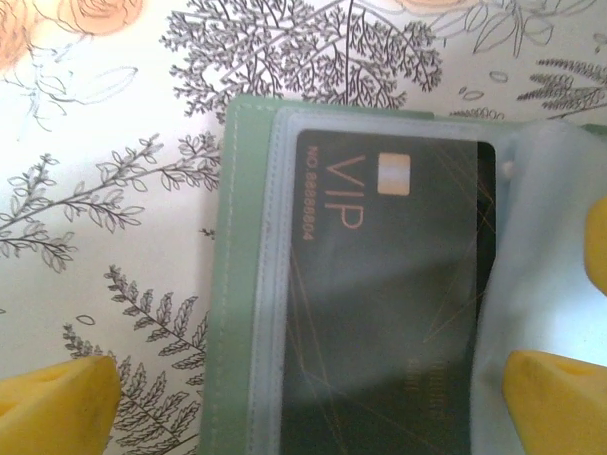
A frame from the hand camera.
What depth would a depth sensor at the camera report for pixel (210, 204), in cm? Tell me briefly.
11.2 cm.
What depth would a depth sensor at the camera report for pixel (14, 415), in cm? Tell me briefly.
6.5 cm.
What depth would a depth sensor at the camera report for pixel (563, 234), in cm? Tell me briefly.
10.1 cm.
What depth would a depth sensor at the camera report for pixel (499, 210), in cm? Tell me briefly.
10.4 cm.
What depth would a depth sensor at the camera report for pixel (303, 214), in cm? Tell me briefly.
10.2 cm.
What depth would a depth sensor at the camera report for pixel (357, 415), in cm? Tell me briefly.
9.5 cm.
